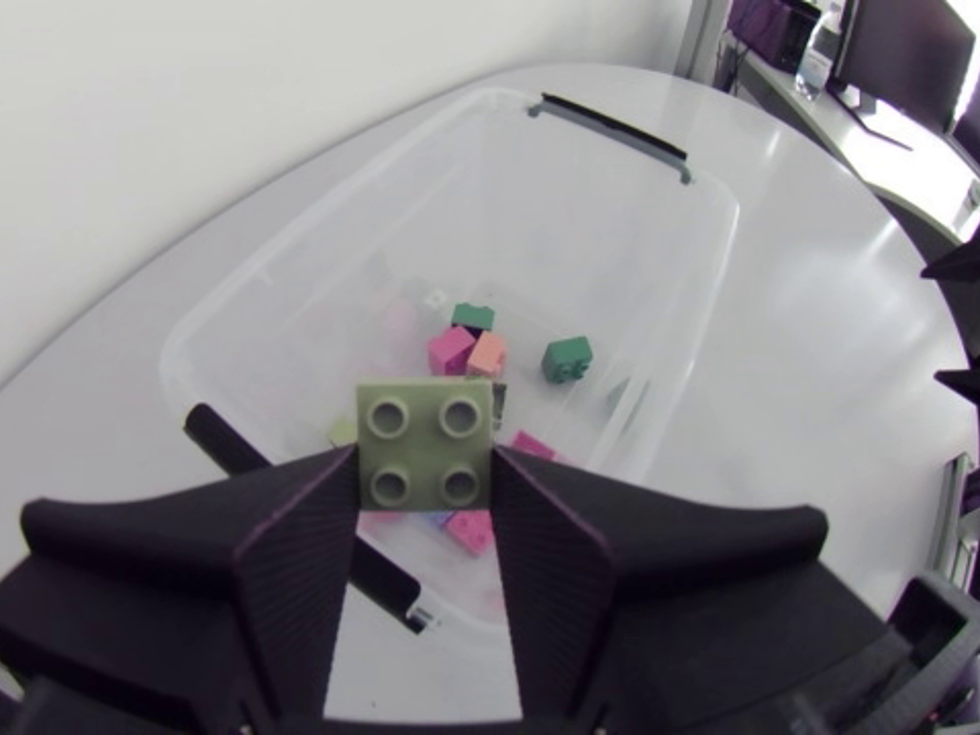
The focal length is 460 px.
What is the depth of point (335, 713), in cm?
22.5
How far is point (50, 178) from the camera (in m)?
0.310
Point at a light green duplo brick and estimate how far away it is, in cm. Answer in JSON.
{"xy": [425, 444], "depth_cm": 10.7}
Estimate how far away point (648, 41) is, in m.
0.999
